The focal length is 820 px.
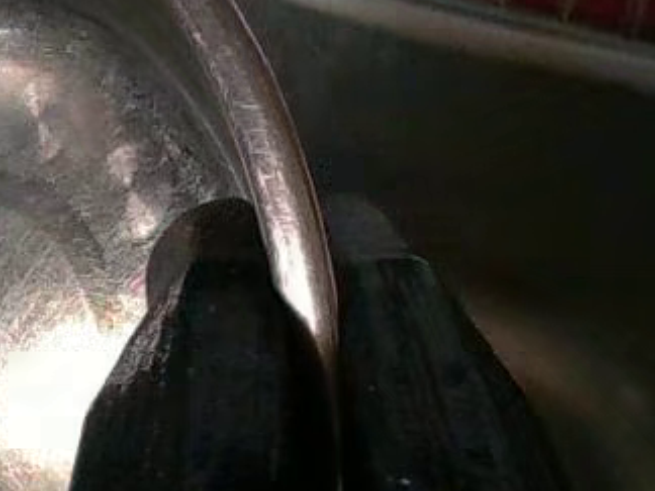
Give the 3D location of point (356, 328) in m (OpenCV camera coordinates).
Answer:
(0.002, 0.007, 0.071)

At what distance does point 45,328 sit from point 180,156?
38 mm

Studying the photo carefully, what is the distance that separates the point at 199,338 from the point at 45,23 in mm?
84

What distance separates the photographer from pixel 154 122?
0.391 feet

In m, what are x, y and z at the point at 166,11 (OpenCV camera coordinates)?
(-0.018, -0.026, 0.085)

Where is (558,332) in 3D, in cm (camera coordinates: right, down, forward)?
(8.3, 3.1, 31.6)

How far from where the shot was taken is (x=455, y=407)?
0.214 feet

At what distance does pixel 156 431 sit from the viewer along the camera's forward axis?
6.2 cm

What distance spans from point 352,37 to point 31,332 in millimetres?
154

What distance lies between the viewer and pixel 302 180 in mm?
76

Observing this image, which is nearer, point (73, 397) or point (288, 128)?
point (288, 128)

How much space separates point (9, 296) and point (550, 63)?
17.4 centimetres

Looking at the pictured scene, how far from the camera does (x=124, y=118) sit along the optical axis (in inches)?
4.84

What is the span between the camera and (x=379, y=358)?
0.225ft

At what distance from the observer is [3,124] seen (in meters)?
0.136

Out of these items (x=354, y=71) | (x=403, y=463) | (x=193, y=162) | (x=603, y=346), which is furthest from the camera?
(x=603, y=346)

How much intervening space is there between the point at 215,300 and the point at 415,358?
0.058ft

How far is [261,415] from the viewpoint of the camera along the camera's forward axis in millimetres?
62

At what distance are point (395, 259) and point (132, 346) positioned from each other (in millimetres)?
25

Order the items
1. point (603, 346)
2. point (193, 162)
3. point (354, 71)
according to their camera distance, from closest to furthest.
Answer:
point (193, 162), point (354, 71), point (603, 346)

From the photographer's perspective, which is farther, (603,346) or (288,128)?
(603,346)

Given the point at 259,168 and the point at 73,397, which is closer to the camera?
the point at 259,168

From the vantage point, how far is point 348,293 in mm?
74
